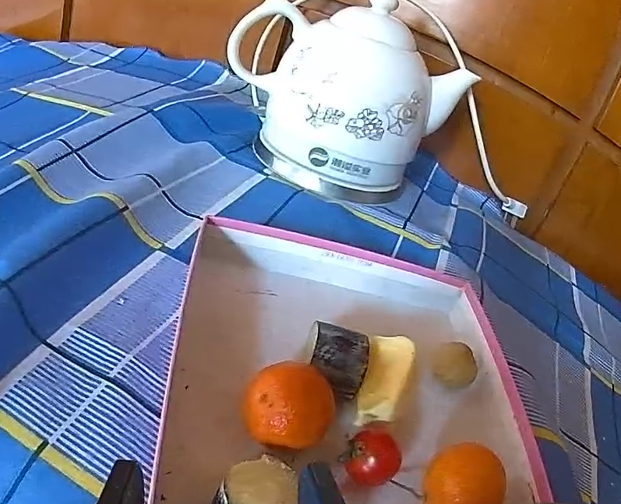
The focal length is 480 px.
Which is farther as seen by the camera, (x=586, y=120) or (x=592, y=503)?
(x=586, y=120)

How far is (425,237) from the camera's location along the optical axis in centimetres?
40.8

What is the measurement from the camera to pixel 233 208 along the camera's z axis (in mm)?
363

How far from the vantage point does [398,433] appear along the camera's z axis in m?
0.232

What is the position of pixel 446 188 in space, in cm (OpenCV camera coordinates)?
(16.9, -8.2, 57.6)

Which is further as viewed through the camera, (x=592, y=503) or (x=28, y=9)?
(x=28, y=9)

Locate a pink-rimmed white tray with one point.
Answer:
(186, 342)

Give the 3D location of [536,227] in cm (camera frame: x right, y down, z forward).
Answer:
(30.0, -4.4, 58.6)

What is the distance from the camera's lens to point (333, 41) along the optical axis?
393mm

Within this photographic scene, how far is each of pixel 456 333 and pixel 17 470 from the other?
27.6 cm

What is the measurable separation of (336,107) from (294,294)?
0.184 m

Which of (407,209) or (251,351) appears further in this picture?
(407,209)

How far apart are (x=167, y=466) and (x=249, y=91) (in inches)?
20.97

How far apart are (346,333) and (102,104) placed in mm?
395

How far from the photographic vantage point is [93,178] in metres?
0.338

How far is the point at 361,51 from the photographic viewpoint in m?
0.388

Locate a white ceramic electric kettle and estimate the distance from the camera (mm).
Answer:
(351, 104), 394 mm

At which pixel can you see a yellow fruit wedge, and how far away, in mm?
[390, 377], 217 mm

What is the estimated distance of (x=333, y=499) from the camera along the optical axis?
9.7 cm

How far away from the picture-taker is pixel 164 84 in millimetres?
575

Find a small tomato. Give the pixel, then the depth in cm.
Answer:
[373, 457], 19.0 cm
